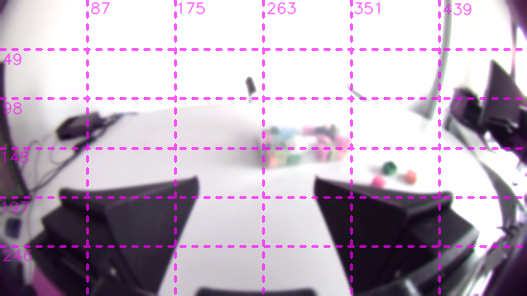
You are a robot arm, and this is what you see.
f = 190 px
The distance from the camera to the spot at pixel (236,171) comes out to 425 mm.
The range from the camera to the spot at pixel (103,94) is 599 mm.
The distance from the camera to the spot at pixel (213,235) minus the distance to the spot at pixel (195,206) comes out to -51 mm.
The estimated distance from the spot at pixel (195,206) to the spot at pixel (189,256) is 110 mm.
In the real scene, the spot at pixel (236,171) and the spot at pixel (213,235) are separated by 168 mm, point to point.
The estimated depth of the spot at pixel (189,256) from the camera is 246 mm.
